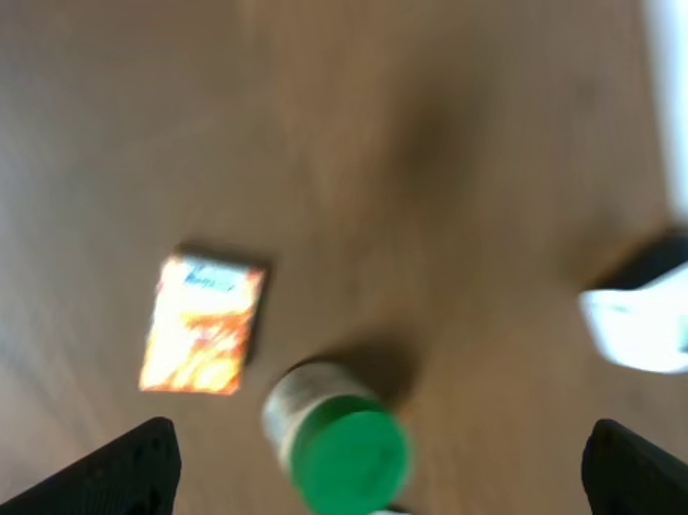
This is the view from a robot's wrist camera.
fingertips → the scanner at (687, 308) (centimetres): 39
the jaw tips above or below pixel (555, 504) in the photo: above
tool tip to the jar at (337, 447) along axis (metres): 0.13
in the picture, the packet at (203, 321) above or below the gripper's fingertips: above
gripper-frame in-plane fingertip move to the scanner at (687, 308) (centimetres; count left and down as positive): [-25, 13]
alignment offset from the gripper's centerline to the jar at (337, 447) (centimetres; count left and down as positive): [2, 13]
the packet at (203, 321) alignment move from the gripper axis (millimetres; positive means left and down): [103, 82]
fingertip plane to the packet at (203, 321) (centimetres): 18
